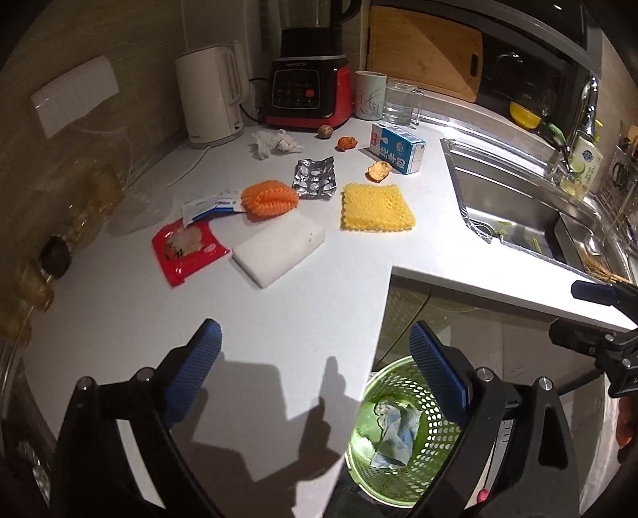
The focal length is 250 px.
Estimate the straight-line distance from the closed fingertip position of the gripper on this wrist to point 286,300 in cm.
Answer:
12.8

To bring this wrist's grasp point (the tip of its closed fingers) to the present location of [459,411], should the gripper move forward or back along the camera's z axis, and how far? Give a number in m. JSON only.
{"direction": "back", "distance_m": 0.072}

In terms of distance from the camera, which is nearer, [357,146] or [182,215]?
[182,215]

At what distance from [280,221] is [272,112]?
0.40 m

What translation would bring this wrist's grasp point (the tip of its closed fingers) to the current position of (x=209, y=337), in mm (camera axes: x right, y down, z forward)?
(-45, -1, -34)

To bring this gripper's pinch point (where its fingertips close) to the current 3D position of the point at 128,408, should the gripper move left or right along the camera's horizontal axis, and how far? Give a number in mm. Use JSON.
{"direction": "left", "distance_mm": 56}

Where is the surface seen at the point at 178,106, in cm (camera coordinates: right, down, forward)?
(-38.0, -42.9, 51.5)

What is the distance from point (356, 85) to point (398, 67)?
0.25m

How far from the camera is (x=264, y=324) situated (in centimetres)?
23.7

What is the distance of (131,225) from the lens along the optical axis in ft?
1.12

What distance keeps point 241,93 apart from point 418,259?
1.572ft

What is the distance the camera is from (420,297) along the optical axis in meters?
0.33

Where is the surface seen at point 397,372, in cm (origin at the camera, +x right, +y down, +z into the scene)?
(14.5, 19.6, 37.9)

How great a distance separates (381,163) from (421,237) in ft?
0.58

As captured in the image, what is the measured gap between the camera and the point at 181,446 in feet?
0.50

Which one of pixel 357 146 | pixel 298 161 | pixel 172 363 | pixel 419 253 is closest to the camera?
pixel 172 363

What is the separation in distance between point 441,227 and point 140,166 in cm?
65.7

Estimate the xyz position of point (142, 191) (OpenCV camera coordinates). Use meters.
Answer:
(-0.298, -0.119, 0.339)

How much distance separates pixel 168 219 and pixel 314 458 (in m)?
0.39

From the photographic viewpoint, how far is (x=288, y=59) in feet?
1.41

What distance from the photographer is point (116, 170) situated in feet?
1.32

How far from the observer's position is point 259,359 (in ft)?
0.70

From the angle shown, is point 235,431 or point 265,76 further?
point 265,76

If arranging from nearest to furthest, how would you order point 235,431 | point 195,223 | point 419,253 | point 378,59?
point 235,431
point 419,253
point 195,223
point 378,59

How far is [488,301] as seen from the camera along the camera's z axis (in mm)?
283

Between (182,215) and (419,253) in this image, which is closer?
(419,253)

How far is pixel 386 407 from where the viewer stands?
51.5 cm
